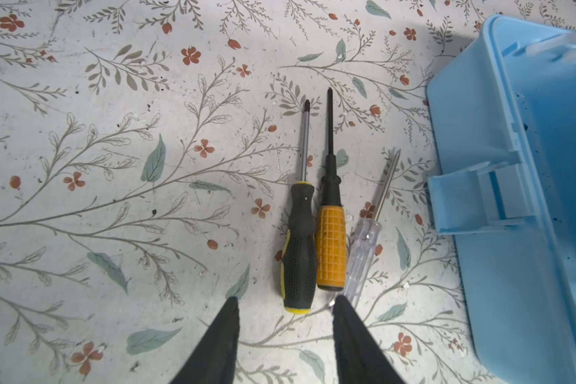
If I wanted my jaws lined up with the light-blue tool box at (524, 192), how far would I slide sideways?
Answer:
6.0 inches to the right.
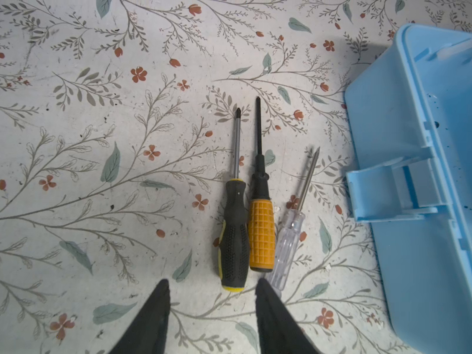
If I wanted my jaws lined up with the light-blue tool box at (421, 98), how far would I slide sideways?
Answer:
6.5 inches to the right.
